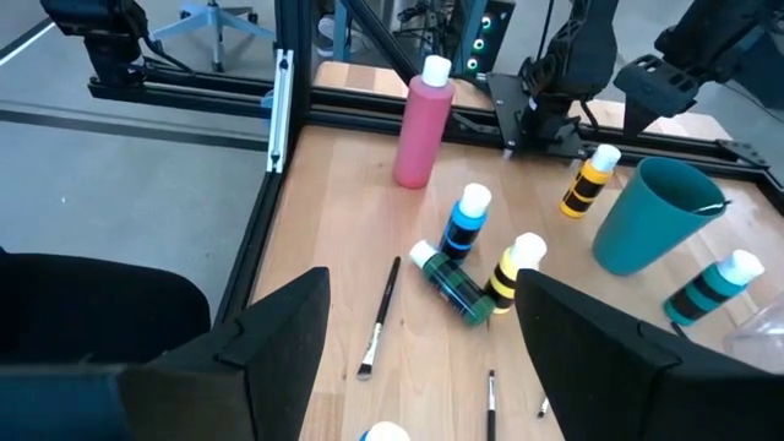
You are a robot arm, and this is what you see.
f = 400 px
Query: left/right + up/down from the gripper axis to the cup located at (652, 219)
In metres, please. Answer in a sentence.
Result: To line the gripper up with the cup located at (652, 219) in its own frame, it should move 0.248 metres to the right and 0.084 metres down.
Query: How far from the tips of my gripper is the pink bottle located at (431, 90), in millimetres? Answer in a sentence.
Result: The gap between the jaw tips and the pink bottle located at (431, 90) is about 347 millimetres.
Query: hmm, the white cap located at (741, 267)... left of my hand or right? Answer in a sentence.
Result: In this image, the white cap located at (741, 267) sits on the gripper's right.
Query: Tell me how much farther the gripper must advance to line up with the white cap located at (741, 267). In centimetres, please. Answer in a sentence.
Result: The forward offset of the white cap located at (741, 267) from the gripper's fingertips along the gripper's axis is 23.3 centimetres.
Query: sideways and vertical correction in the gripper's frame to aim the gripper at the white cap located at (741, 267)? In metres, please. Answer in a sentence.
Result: The alignment correction needed for the white cap located at (741, 267) in the gripper's own frame is 0.316 metres to the right and 0.118 metres down.
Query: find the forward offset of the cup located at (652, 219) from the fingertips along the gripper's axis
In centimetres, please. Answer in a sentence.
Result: Projected onto the approach axis, the distance from the fingertips to the cup located at (652, 219) comes to 27.0 centimetres.
